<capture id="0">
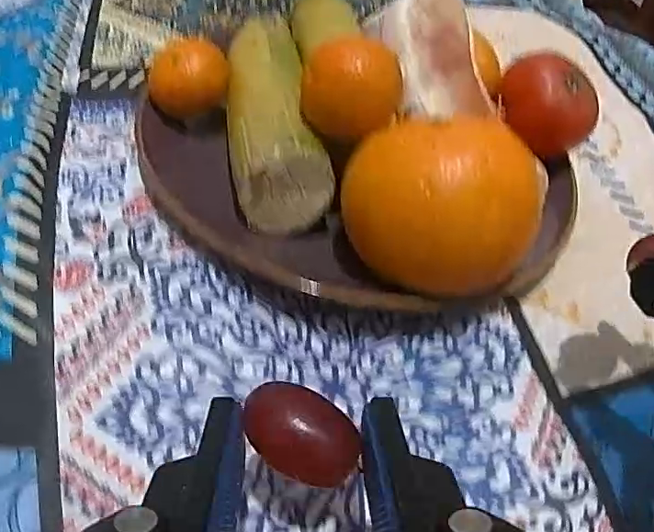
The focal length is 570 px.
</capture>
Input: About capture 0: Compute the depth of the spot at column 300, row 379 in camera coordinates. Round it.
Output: 18 centimetres
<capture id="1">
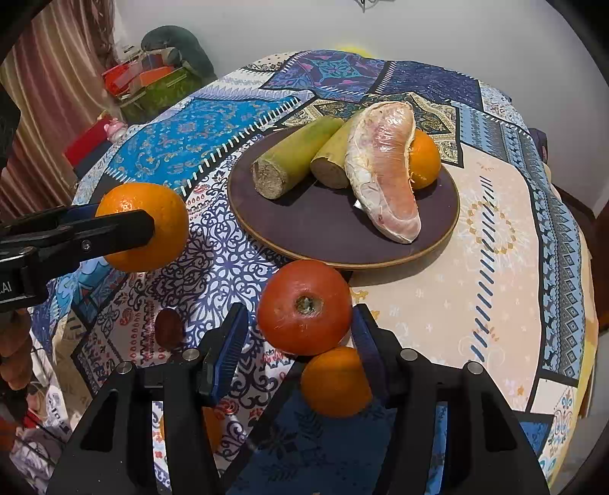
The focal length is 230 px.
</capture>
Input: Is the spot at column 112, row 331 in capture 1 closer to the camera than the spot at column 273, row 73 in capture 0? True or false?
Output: true
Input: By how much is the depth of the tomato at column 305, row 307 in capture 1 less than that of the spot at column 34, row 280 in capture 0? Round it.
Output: 8 centimetres
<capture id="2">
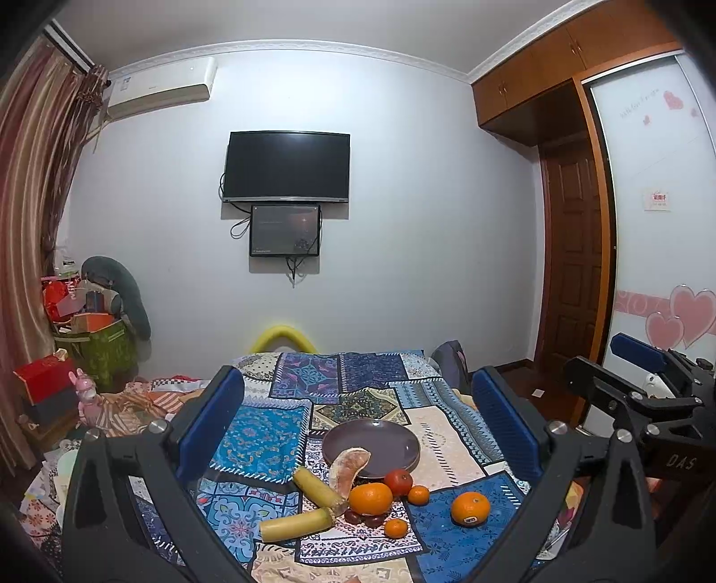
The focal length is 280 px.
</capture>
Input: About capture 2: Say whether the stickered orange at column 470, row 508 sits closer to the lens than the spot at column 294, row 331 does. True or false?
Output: true
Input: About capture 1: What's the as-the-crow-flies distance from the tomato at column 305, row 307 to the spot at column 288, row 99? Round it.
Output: 33 centimetres
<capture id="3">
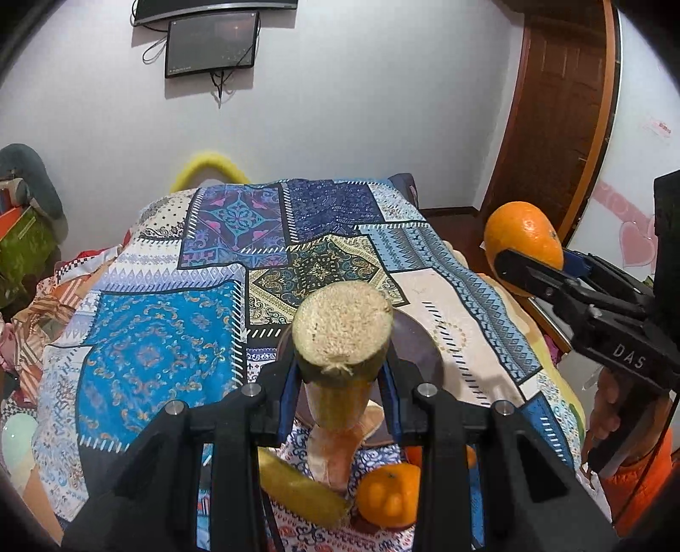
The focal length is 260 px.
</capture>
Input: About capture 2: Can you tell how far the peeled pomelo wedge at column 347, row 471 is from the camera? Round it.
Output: 39 centimetres
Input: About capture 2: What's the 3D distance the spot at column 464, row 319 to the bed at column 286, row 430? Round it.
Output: 165 centimetres
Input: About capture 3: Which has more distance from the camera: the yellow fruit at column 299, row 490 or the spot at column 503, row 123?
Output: the spot at column 503, row 123
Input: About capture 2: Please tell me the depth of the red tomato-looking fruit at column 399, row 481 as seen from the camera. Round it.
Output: 36 centimetres
